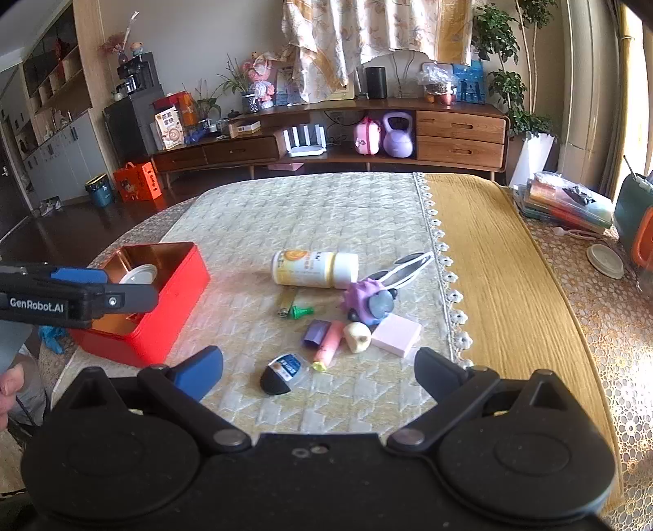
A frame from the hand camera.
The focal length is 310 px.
The breadth of the pink block at <395, 334> is about 43 millimeters.
The red box at <137, 183> and the yellow cloth at <522, 325> are 2611 millimeters apart.
